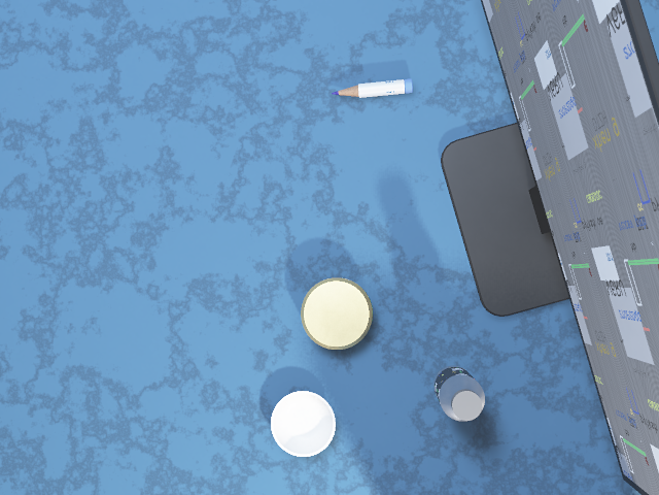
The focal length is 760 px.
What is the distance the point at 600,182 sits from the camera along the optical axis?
60.0cm

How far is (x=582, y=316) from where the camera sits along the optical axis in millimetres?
780

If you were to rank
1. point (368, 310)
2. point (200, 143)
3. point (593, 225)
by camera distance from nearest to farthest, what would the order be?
point (593, 225)
point (368, 310)
point (200, 143)

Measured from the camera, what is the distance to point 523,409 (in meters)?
0.91

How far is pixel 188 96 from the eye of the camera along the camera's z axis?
3.129ft

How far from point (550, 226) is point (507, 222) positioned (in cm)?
10.5

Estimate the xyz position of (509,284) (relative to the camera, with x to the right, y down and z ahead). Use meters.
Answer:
(0.214, 0.044, 0.907)

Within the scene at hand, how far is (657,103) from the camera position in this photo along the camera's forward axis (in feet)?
1.50

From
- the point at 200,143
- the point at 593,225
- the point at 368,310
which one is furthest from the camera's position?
the point at 200,143

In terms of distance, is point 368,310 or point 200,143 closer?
point 368,310

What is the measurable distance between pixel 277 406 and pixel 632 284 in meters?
0.46

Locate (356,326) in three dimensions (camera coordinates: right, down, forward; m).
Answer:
(0.032, 0.092, 0.892)

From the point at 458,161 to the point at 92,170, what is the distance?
45.7cm

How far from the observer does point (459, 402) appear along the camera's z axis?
30.35 inches

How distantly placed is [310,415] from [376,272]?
0.19 m

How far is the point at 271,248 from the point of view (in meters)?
0.94

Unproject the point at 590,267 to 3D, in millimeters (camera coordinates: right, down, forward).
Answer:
(240, 18, 699)

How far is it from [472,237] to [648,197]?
40.4cm

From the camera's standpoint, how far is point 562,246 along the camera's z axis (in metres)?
0.78

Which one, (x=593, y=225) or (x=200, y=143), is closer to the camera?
(x=593, y=225)

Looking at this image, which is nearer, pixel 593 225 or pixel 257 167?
pixel 593 225

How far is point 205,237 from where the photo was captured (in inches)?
37.20

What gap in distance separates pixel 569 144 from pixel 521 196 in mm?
258
